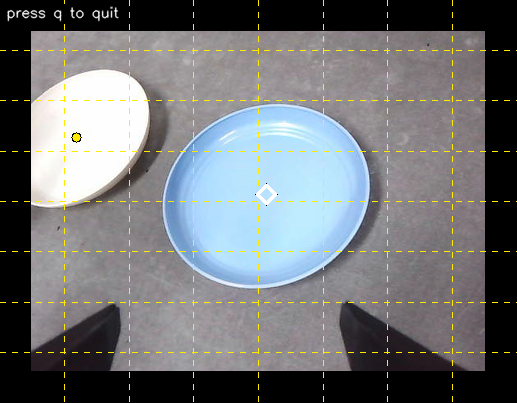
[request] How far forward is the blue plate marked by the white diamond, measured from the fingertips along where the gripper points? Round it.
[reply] Close to 26 centimetres.
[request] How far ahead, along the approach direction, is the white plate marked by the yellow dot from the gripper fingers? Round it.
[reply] Around 38 centimetres forward.
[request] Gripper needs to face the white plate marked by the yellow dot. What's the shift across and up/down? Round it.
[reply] The move is 20 centimetres to the left and 1 centimetre up.
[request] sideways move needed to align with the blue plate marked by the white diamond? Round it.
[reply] Maybe 4 centimetres to the right.
